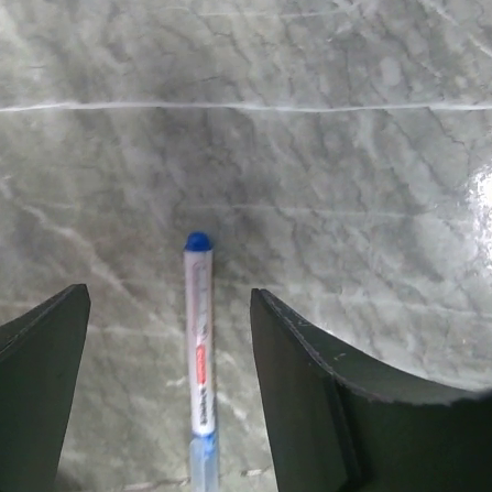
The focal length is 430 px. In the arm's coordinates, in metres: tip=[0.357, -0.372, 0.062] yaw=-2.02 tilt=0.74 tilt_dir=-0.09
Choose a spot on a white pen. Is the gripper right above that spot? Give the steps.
White pen: pixel (198, 248)
Going straight down, the gripper lands at: (197, 273)
Gap right in the image ≈ 0.000 m
Gap up in the image ≈ 0.011 m
Image right, in the arm's axes = (cos(yaw), sin(yaw)) = (cos(-2.02), sin(-2.02)) = (-0.434, -0.901)
Image up, in the arm's axes = (-sin(yaw), cos(yaw)) = (0.901, -0.434)
Move = gap right × image right + gap up × image up = 0.000 × (-0.434, -0.901) + 0.011 × (0.901, -0.434) = (0.010, -0.005) m
Goal = tip + move = (0.357, -0.372) + (0.010, -0.005) = (0.367, -0.377) m
Distance to move = √(0.010² + (-0.005)²) = 0.011 m
Lined up (within 0.02 m)? 0.011 < 0.02, so yes
